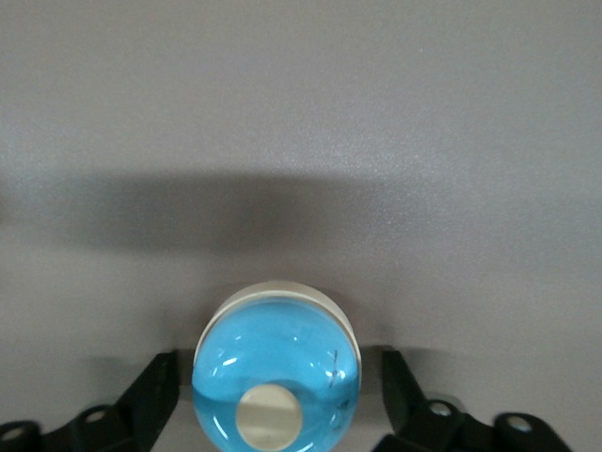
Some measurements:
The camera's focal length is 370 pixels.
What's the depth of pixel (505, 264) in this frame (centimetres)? 14.3 cm
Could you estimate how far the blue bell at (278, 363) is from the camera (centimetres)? 11.4 cm
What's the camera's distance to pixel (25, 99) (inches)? 5.4 in
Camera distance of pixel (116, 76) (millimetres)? 136 mm
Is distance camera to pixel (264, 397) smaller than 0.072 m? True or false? false
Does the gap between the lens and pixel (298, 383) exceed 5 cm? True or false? true
